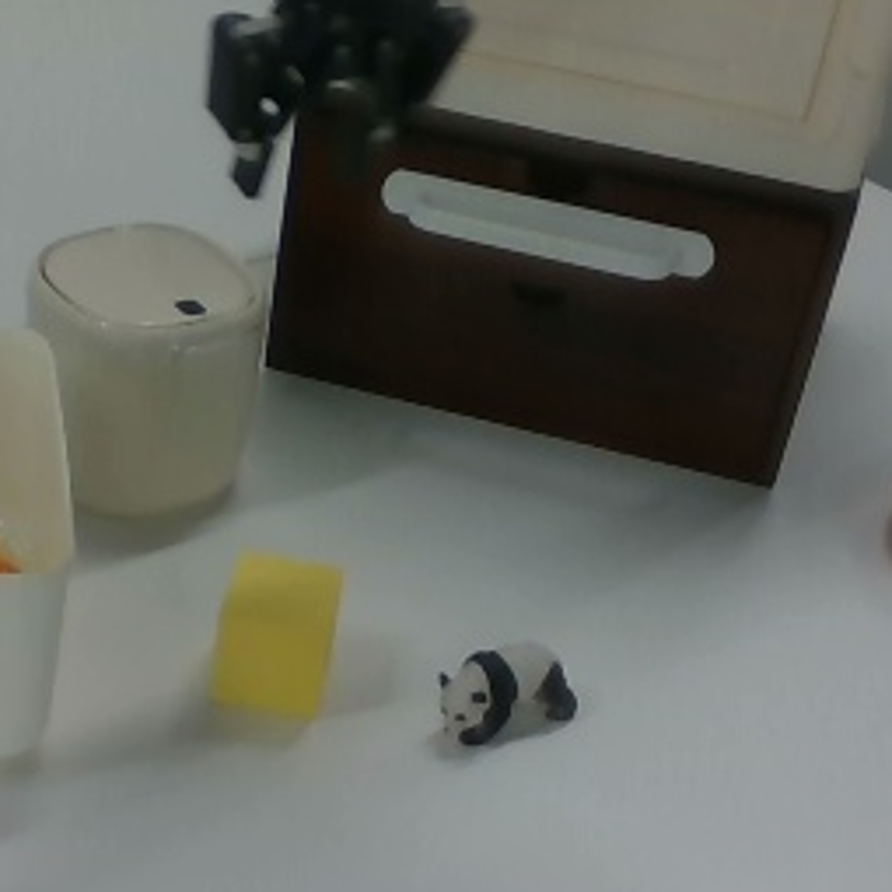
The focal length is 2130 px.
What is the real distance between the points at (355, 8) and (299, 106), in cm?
6.6
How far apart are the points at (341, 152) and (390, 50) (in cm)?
9.4
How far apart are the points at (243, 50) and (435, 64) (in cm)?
12.1
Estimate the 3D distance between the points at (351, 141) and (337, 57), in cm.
9.2
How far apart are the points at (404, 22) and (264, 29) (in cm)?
6.5
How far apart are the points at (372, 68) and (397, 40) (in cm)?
2.5
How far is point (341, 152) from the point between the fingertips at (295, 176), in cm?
3.1
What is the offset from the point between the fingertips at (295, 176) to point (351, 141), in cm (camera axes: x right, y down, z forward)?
2.9, -1.8, 0.2
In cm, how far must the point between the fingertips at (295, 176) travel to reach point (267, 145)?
5.0
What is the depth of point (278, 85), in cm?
102.3
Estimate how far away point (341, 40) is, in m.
0.999
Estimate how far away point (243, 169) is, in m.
1.052
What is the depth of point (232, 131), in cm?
101.8
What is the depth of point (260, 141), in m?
1.033
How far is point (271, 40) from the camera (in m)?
0.994
